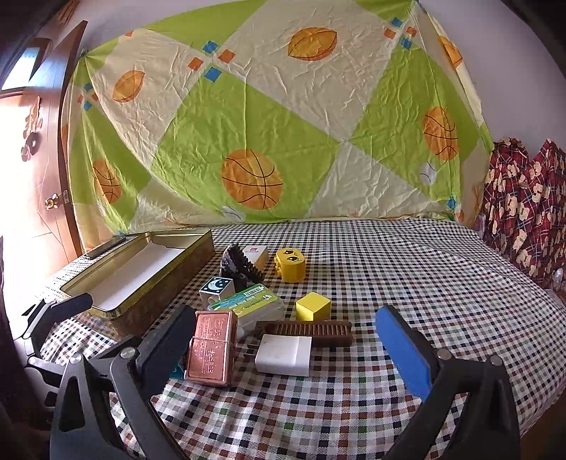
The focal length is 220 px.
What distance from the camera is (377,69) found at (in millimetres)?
395

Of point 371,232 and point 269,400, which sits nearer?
point 269,400

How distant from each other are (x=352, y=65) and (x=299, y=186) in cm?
36.6

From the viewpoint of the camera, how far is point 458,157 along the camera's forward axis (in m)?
0.444

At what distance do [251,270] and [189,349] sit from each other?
148 mm

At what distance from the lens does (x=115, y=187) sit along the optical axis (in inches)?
20.85

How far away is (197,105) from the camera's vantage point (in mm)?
445

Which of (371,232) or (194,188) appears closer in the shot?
(371,232)

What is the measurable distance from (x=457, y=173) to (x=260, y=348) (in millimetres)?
663

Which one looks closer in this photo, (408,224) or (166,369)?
(166,369)

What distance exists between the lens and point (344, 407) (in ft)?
0.431

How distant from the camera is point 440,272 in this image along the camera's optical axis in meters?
0.292

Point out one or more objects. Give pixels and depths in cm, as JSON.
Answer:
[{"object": "white block", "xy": [284, 354], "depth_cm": 16.9}, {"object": "copper case", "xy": [212, 349], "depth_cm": 16.8}, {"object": "checked cloth", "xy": [406, 276], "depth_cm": 29.7}, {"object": "brown comb", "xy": [307, 331], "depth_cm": 20.3}]

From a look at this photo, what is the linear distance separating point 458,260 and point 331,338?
0.312 metres

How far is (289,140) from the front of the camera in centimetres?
48.2

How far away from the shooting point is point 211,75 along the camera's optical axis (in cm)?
41.4

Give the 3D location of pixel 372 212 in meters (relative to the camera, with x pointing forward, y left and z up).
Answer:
(0.539, -0.229, 0.083)

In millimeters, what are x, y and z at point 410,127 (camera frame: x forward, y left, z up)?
(446, -330, 307)
